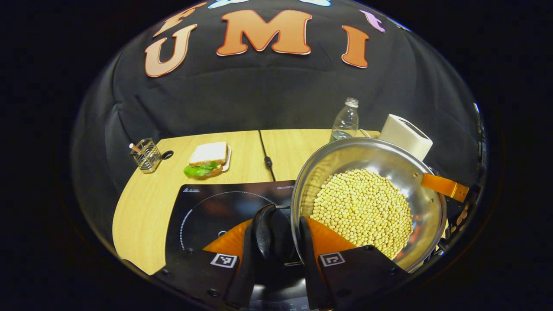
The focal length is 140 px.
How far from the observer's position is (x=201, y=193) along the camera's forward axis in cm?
24.9

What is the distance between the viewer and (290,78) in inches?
16.81

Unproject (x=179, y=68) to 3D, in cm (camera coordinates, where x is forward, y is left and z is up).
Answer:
(33.4, 38.1, 39.3)

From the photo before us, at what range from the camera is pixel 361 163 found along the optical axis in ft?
0.719

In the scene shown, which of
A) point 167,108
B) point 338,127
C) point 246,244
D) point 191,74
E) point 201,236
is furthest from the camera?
point 167,108

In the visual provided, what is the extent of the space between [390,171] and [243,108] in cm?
53.7

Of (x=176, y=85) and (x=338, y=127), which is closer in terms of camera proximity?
(x=338, y=127)

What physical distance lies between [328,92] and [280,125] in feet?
0.877

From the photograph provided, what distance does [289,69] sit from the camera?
0.397 m

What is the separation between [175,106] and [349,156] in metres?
0.674

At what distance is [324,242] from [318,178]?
0.127 m

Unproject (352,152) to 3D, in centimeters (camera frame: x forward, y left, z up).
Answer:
(20.7, -12.8, 0.6)

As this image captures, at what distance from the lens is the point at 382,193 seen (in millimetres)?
182

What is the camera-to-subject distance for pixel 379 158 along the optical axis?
0.207 meters

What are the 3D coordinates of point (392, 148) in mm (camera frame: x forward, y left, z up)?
(188, -213, 14)

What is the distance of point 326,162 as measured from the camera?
0.192 m

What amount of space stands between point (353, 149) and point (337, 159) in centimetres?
3.6

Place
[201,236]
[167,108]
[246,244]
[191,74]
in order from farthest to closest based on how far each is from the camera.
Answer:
[167,108]
[191,74]
[201,236]
[246,244]

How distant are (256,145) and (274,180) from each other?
190 millimetres

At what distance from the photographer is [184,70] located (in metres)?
0.348

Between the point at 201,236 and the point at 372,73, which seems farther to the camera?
the point at 372,73

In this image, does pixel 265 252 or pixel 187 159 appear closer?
pixel 265 252

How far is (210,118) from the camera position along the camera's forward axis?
535 mm
